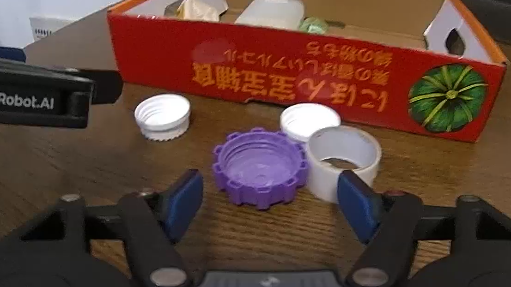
The purple ridged plastic bottle cap at <260, 167> is approximately 5.3 cm in width.
Looking through the camera, the box is about 22.3 cm away.
The distance from the camera to the white cap at <163, 117> comes out to 24.1 cm.
The Euclidean distance from the purple ridged plastic bottle cap at <260, 167> to the white cap at <163, 117> measures 8.7 cm.
Along the camera's viewing axis, the purple ridged plastic bottle cap at <260, 167> is 20.1 cm out.
